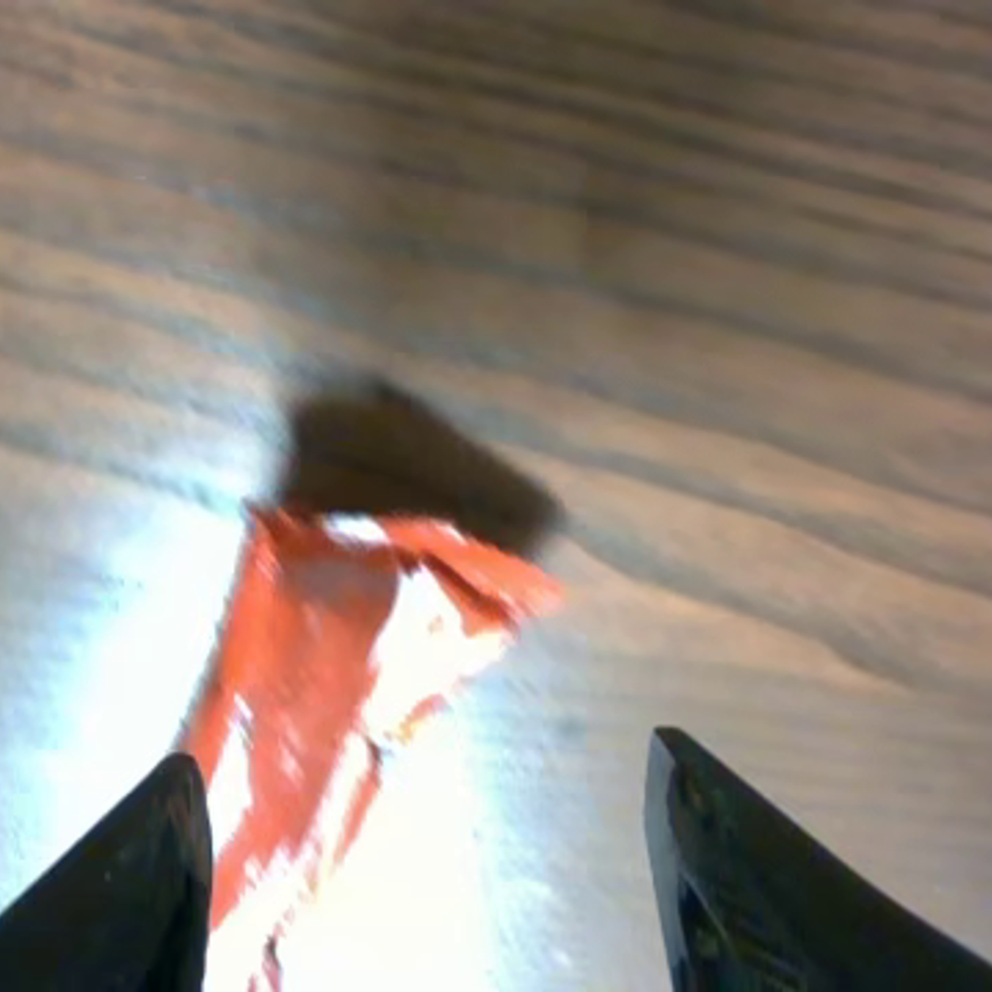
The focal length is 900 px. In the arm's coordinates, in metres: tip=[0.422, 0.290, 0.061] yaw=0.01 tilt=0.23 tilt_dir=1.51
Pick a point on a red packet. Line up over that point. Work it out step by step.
Red packet: at (384, 604)
Going straight down, the gripper lands at: (398, 629)
Gap right in the picture ≈ -0.002 m
Gap up in the picture ≈ 0.004 m
Picture right, in the arm's axes = (cos(yaw), sin(yaw)) = (cos(0.01), sin(0.01)) = (1.000, 0.010)
Picture up, in the arm's axes = (-sin(yaw), cos(yaw)) = (-0.010, 1.000)
Move = gap right × picture right + gap up × picture up = -0.002 × (1.000, 0.010) + 0.004 × (-0.010, 1.000) = (-0.002, 0.004) m
Target = tip + move = (0.422, 0.290) + (-0.002, 0.004) = (0.420, 0.294) m
Distance to move = √((-0.002)² + 0.004²) = 0.004 m
Lined up before the move (within 0.02 m)? 0.004 < 0.02, so yes
